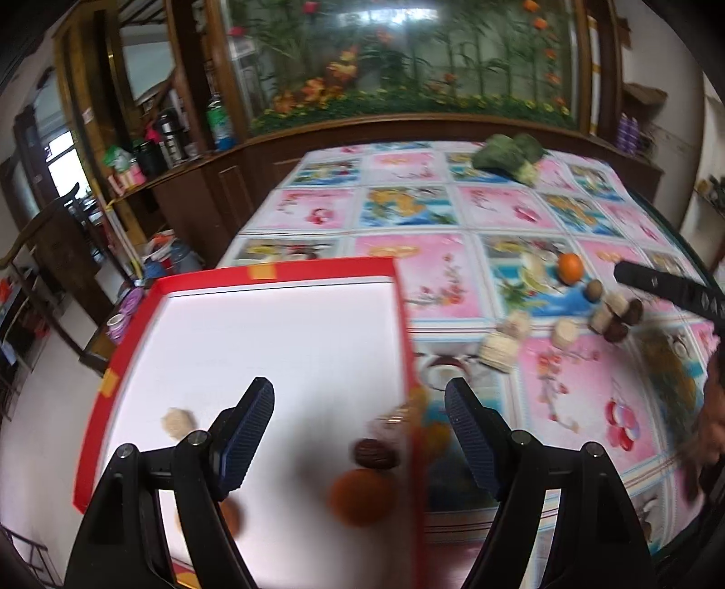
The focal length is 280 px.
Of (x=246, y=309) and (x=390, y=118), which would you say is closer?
(x=246, y=309)

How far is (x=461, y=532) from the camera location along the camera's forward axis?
0.113 metres

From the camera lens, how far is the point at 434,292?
9.70 inches

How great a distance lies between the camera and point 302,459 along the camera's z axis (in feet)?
0.499

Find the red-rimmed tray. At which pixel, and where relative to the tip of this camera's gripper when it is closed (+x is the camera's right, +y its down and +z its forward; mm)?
(281, 271), offset (-72, -67, 121)

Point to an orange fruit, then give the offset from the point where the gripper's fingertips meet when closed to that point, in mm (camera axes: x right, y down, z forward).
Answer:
(360, 496), offset (0, 59, -15)

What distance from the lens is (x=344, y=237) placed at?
1.073ft

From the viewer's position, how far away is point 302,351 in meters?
0.210

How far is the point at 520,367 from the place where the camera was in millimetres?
182

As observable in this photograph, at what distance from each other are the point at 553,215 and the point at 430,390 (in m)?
0.328

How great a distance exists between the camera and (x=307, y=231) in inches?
13.64

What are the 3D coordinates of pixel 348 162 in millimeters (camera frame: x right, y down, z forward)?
(-23, -293, 515)

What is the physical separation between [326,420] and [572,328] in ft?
0.670

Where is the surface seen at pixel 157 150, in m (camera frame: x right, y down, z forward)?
(-1.140, -0.882, 1.080)

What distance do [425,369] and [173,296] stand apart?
0.902ft

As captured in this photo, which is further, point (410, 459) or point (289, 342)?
point (289, 342)

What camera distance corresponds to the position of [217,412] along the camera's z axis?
17.5 cm

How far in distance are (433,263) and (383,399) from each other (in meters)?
0.154

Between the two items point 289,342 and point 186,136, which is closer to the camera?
point 289,342
